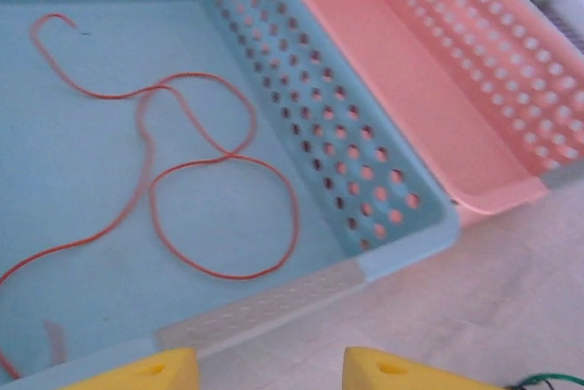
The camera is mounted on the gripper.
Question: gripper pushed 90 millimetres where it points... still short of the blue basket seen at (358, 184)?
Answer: yes

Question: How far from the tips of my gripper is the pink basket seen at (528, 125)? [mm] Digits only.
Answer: 353

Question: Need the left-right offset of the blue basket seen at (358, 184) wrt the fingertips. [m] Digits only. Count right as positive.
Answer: 0.051

